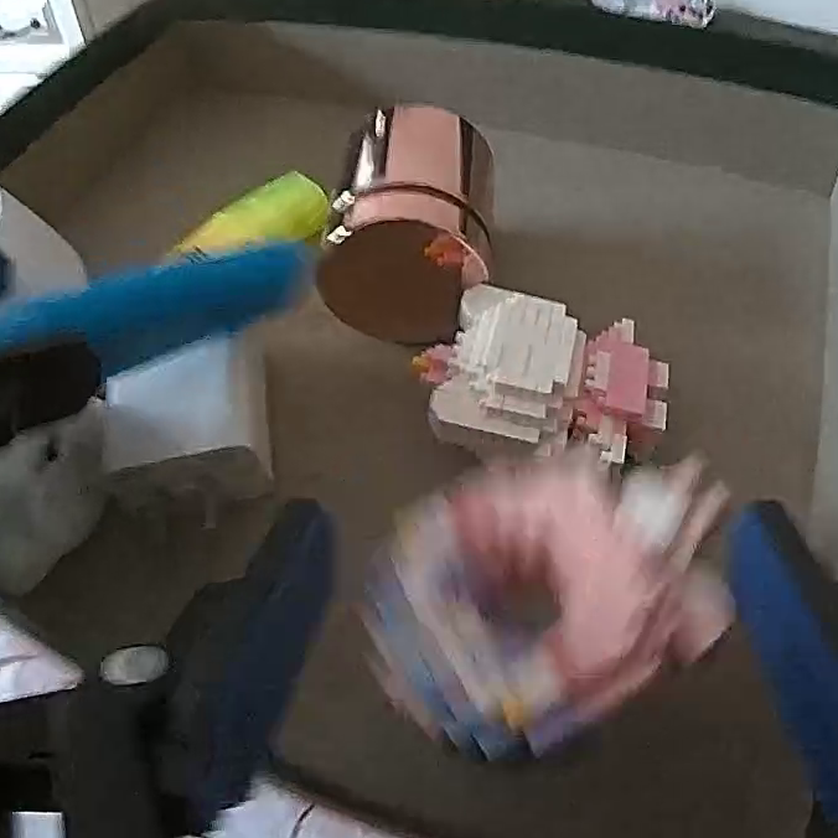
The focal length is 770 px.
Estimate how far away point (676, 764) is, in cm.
13.2
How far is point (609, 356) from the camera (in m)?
0.176
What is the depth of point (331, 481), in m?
0.178
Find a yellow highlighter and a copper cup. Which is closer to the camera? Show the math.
Yellow highlighter: at (284, 207), depth ≈ 22.6 cm
Copper cup: at (408, 241), depth ≈ 18.3 cm
Compare the depths: 18.3 < 22.6
Closer: copper cup
